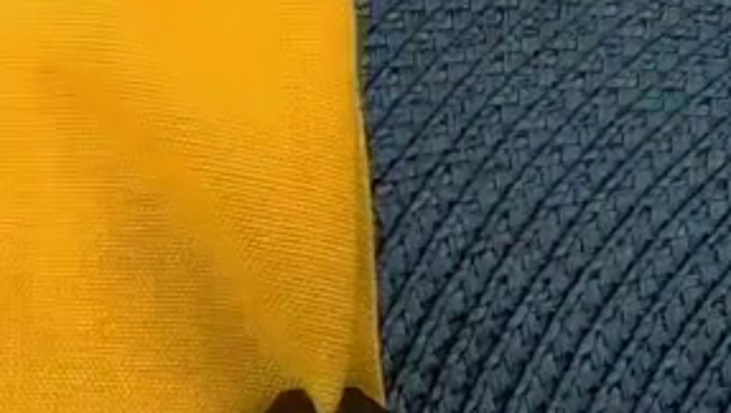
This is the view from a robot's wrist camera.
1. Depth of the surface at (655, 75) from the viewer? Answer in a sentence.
The photo places the surface at (655, 75) at a depth of 12.8 cm.
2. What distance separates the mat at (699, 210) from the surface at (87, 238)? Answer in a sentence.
A string stretched from the mat at (699, 210) to the surface at (87, 238) would measure 8.5 cm.
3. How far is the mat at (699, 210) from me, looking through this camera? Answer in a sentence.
Relative to the camera, the mat at (699, 210) sits at a depth of 12.3 cm.
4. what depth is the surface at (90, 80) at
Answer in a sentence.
Measured from the camera, the surface at (90, 80) is 11.4 cm away.
